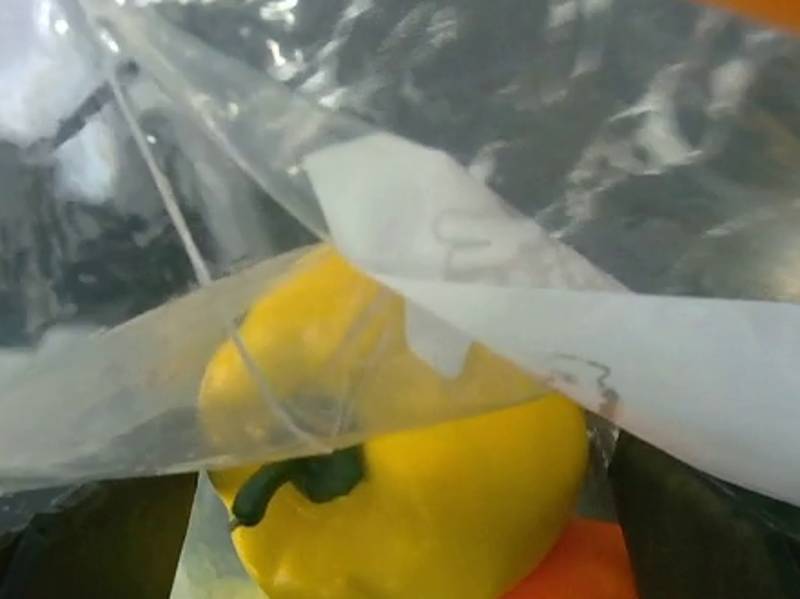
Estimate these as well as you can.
Straight-line distance, gripper fingertips to the yellow pepper at (407, 527)? Answer: ~3.6 centimeters
